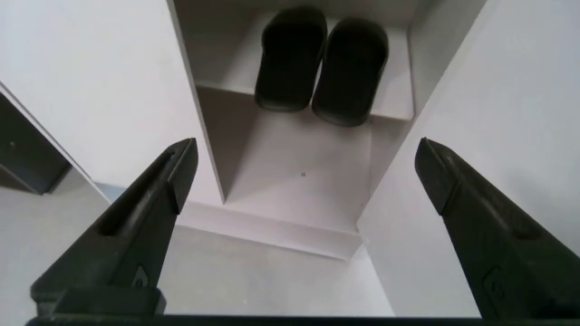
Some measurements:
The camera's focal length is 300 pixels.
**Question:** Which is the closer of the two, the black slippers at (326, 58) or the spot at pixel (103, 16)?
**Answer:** It's the spot at pixel (103, 16).

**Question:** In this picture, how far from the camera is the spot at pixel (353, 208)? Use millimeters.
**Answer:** 542mm from the camera.

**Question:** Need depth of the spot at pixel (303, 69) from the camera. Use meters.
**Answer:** The spot at pixel (303, 69) sits about 0.367m away.

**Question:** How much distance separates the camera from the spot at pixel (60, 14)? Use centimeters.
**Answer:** 23.9cm.

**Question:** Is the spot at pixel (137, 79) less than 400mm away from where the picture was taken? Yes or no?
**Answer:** yes

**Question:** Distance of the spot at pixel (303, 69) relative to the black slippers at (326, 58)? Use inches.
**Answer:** Roughly 1.3in.

